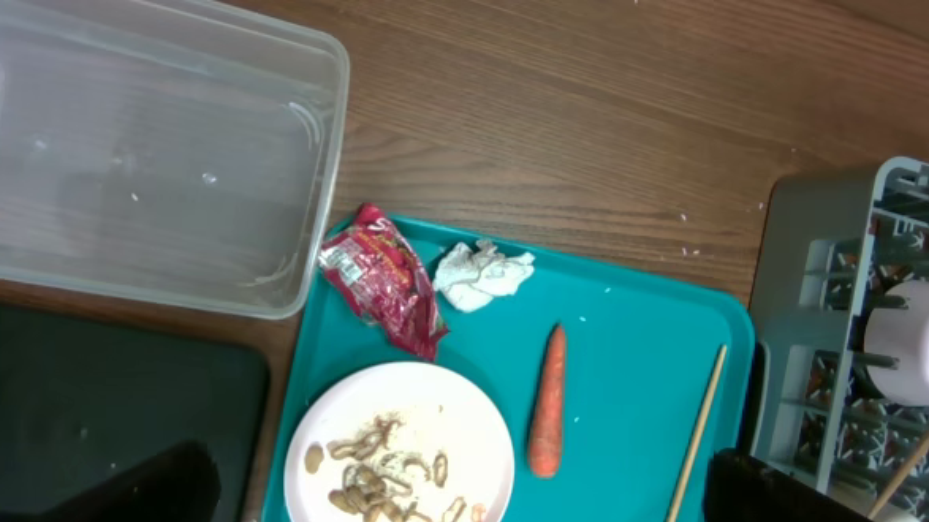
<question>Should the hand be moved left or right to match up with the red wrapper at x=371, y=263? Answer in JSON.</question>
<answer>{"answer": "left"}</answer>
<question>How far off is the plate at x=413, y=393 from the hand's fingertips? (in inches) Answer in JSON.</question>
<answer>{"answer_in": 13.4}</answer>
<question>how far ahead along the gripper direction is the red wrapper at x=371, y=263
(in inches) Answer in JSON.</question>
<answer>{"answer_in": 11.9}</answer>
